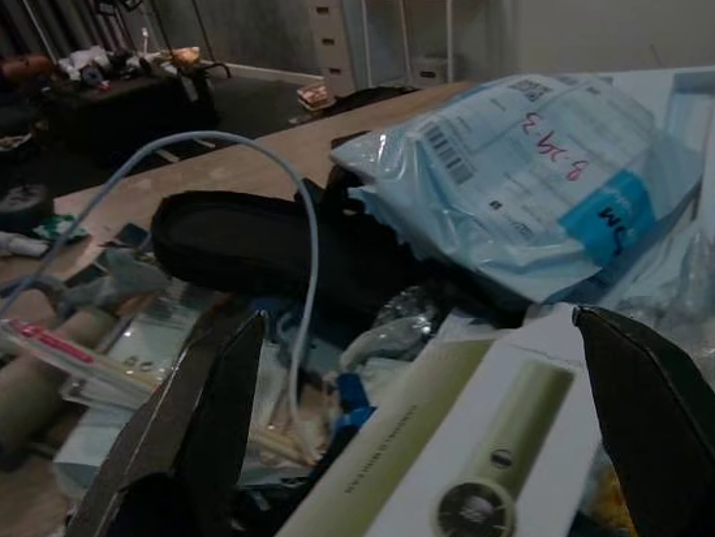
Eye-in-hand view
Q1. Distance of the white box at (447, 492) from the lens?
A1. around 0.181 meters

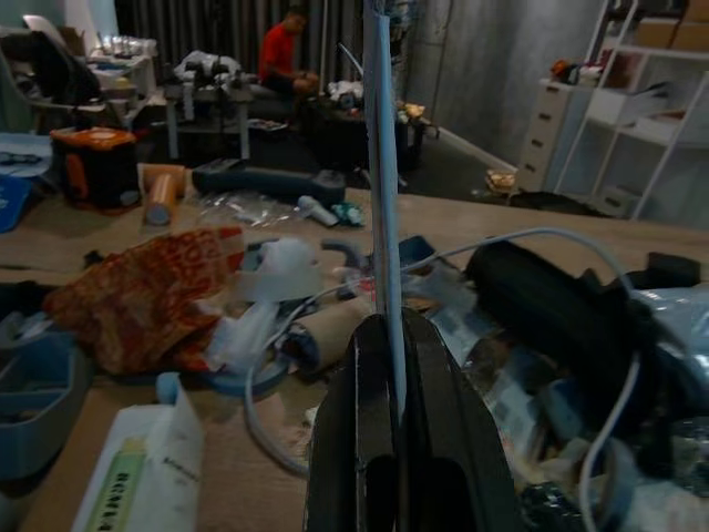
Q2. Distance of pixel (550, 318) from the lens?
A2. around 0.304 meters

